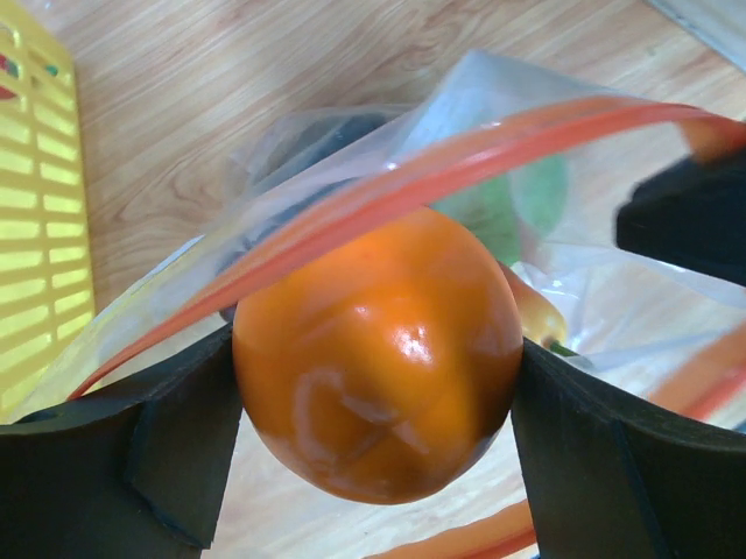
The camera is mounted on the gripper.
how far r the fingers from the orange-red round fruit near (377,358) About 5.0 cm.
